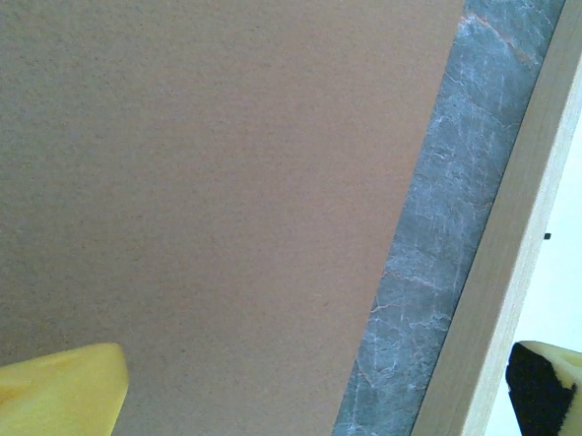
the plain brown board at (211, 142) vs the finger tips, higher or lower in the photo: higher
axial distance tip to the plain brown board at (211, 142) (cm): 6.1
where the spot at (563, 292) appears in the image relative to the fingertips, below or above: above
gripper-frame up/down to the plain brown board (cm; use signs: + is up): 3.8
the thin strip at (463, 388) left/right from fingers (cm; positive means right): 7.4
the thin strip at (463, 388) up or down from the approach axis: down
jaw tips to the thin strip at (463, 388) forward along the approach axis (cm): 6.8
